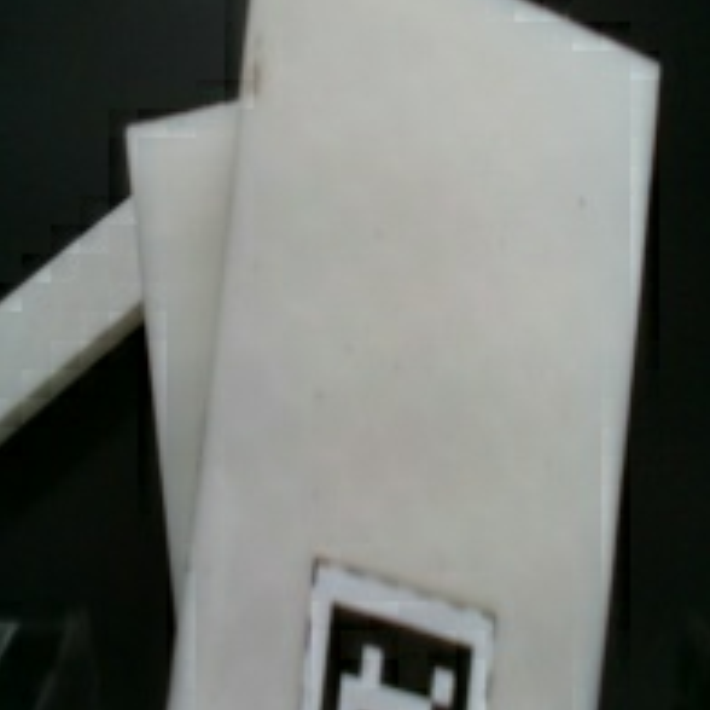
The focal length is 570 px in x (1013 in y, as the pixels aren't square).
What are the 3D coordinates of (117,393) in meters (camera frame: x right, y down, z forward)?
(-0.093, 0.008, 0.223)

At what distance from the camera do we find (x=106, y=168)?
22.4cm

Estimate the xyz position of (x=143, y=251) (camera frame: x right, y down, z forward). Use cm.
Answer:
(-3.6, -1.0, 9.7)

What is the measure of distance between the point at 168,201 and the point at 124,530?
14.8cm

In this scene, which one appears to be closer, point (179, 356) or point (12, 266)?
point (179, 356)

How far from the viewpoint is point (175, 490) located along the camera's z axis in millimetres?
97

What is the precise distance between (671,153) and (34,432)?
11.04 inches

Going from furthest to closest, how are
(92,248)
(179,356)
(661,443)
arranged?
(661,443)
(92,248)
(179,356)

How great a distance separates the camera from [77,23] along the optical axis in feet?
0.73

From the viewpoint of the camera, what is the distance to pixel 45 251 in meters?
0.22

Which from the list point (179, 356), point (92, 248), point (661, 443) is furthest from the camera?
point (661, 443)

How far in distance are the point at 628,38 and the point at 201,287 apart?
0.772 feet

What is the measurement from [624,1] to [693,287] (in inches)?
3.15

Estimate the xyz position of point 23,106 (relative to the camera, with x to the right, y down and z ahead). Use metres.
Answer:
(-0.127, -0.054, 0.219)

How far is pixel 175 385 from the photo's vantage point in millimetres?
97

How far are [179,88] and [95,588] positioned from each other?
115mm

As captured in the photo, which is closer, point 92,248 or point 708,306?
point 92,248

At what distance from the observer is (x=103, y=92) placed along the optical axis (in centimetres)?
22.4

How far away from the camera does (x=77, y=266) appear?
19.4 cm

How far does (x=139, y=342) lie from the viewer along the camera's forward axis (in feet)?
0.74

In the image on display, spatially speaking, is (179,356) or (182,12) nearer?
(179,356)

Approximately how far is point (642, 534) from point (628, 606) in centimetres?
1.9

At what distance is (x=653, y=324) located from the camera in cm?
26.1
